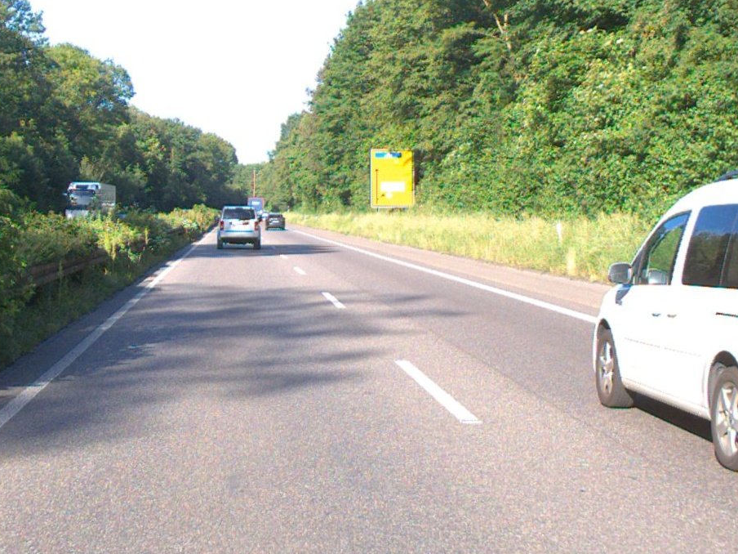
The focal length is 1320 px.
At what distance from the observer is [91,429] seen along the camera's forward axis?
9.29 meters

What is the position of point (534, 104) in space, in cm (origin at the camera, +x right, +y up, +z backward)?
(626, 622, -5035)

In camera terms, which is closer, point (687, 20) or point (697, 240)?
point (697, 240)

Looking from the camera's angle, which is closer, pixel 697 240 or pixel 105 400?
pixel 697 240

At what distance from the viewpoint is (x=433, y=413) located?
10424mm

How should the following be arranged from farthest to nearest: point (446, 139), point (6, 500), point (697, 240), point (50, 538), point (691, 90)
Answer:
point (446, 139)
point (691, 90)
point (697, 240)
point (6, 500)
point (50, 538)

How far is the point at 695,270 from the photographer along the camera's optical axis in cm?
943

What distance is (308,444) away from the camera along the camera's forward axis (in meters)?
8.97

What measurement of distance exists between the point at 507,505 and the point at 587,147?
3571cm

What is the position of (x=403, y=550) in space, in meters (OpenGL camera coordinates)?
(0.16, -1.20, -6.20)

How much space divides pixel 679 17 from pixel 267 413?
30883mm

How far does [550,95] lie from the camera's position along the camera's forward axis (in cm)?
4897

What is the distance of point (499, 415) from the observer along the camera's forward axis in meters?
10.4

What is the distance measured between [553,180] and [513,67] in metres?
11.7

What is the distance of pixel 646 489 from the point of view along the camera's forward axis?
7709 millimetres

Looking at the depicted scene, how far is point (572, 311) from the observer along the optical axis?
21270 mm

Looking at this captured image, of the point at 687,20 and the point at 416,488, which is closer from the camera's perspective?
the point at 416,488

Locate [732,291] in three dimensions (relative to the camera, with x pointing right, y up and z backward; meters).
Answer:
(2.30, -0.08, -8.56)

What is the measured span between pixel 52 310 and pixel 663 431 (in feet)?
34.1

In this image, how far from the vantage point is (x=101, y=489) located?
7.31m

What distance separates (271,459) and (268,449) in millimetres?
256

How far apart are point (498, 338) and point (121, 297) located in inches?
349

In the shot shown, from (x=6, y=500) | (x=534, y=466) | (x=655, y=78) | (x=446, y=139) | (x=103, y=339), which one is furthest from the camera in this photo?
(x=446, y=139)
